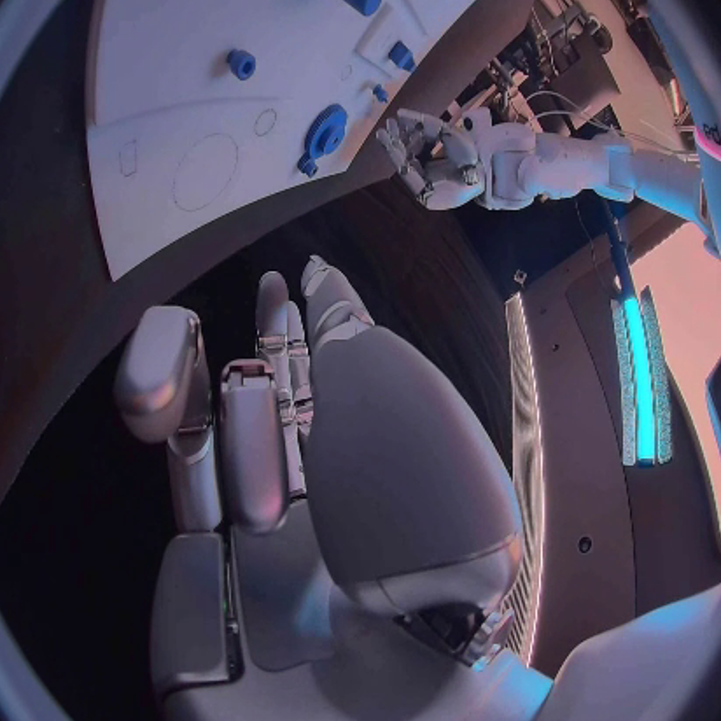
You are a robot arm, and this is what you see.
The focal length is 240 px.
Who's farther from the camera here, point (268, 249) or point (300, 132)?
Point (268, 249).
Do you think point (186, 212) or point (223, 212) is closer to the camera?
Point (186, 212).
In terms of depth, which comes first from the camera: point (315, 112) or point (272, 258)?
Point (315, 112).
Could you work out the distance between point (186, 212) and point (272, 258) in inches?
8.2 inches.
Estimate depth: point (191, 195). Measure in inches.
5.8 inches.
